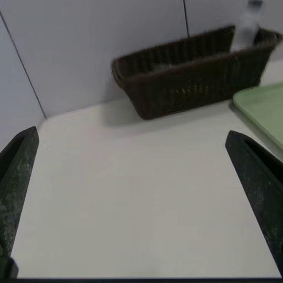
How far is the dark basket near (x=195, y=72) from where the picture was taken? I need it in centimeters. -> I'd estimate 43.0 cm.
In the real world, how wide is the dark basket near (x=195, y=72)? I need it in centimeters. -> 25.4 cm or so.
